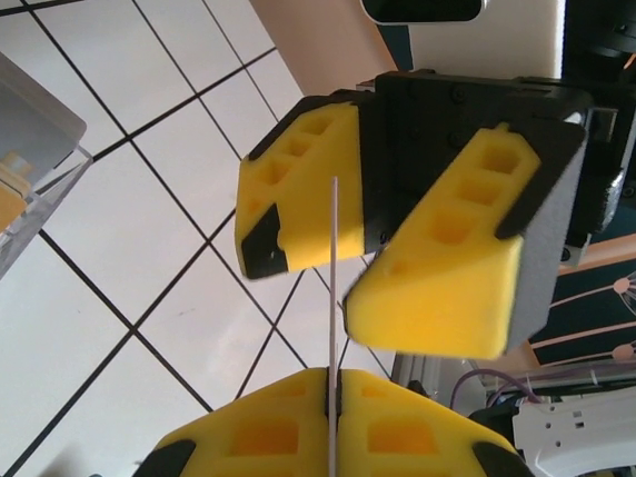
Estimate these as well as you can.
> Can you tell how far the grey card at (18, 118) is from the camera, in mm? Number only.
192
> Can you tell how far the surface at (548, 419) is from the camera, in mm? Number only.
425
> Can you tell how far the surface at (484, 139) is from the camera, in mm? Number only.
112
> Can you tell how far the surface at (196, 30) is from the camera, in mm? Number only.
430
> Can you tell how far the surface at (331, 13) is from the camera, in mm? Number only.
566
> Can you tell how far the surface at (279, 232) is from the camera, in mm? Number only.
129
